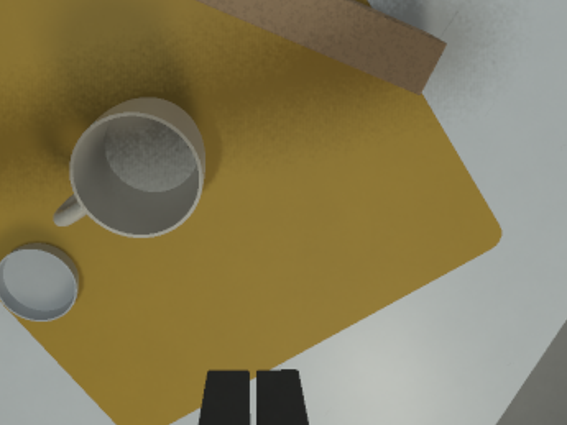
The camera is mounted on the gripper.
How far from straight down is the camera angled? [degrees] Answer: 23 degrees
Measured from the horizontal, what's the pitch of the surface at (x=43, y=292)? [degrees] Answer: 0 degrees
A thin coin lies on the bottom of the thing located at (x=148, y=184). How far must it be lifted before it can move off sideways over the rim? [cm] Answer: 5.9 cm
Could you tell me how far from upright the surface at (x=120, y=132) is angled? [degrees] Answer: 90 degrees
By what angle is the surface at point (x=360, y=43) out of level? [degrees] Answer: 0 degrees
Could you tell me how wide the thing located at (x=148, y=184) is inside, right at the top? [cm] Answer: 7.4 cm
